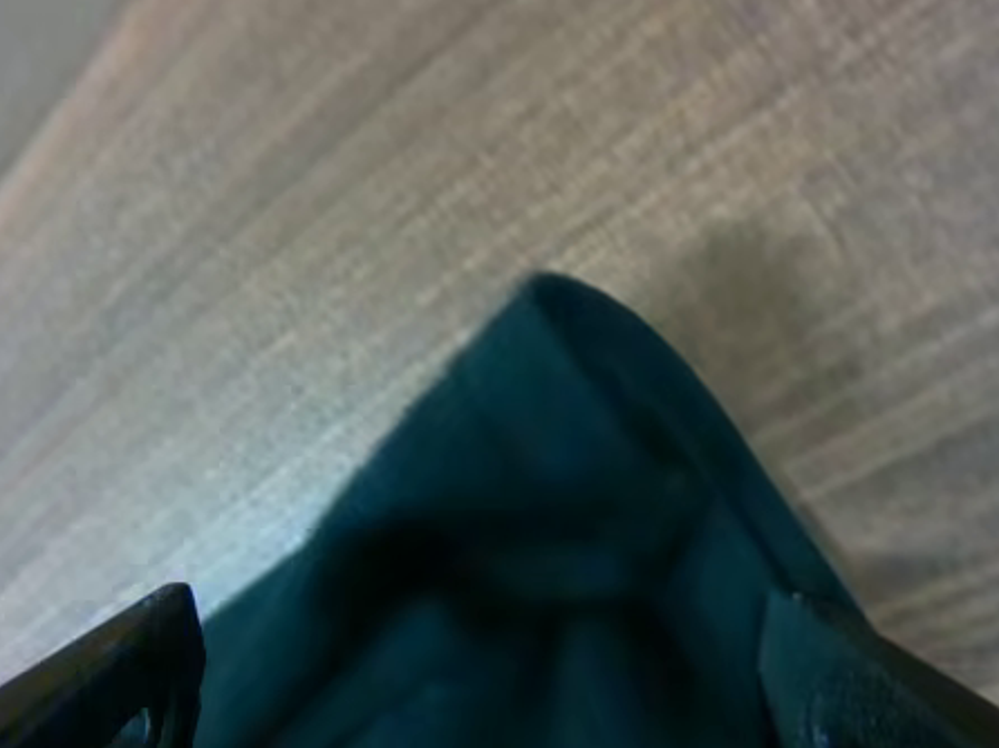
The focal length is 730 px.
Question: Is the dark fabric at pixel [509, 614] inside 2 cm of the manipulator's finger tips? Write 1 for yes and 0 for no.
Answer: 0

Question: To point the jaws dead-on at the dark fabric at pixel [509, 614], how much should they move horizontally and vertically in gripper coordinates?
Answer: 0.2 cm to the right, 2.1 cm down

